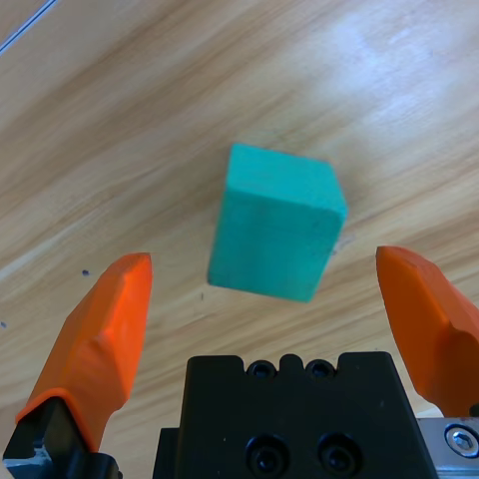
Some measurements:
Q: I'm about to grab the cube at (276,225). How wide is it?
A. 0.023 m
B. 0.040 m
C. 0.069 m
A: B
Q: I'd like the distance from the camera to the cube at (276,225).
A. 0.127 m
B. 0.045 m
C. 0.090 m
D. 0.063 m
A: A
